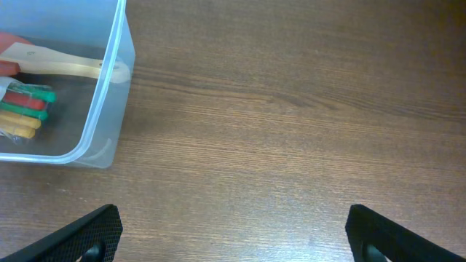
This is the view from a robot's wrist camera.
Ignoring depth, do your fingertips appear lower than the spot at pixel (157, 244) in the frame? No.
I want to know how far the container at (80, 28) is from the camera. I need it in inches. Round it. Around 11 inches.
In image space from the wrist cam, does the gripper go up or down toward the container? Up.
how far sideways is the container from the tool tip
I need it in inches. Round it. Left by 7 inches.
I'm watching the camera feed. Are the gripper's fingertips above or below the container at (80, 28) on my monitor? Below.
